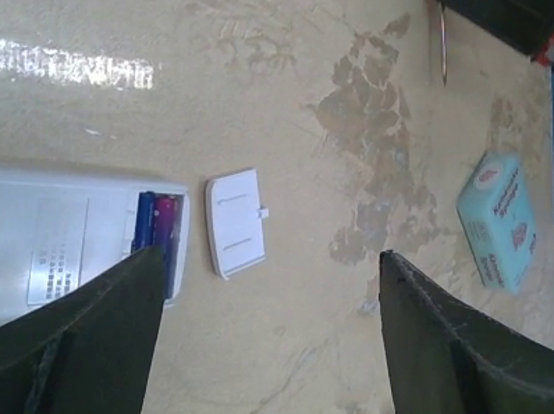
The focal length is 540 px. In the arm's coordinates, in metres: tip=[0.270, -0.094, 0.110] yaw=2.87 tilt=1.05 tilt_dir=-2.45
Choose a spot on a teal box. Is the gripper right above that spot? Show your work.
Teal box: at (496, 214)
Going straight down, the gripper lands at: (118, 223)
Gap right in the picture ≈ 0.320 m
Gap up in the picture ≈ -0.025 m
Picture right, in the arm's axes = (cos(yaw), sin(yaw)) = (cos(2.87), sin(2.87)) = (-0.963, 0.268)
Picture up, in the arm's axes = (-sin(yaw), cos(yaw)) = (-0.268, -0.963)
Move = gap right × picture right + gap up × picture up = 0.320 × (-0.963, 0.268) + (-0.025) × (-0.268, -0.963) = (-0.301, 0.110) m
New position = tip + move = (0.270, -0.094) + (-0.301, 0.110) = (-0.031, 0.016) m
Distance to move = √((-0.301)² + 0.110²) = 0.320 m
Lined up (within 0.02 m)? 0.320 ≥ 0.02, so no
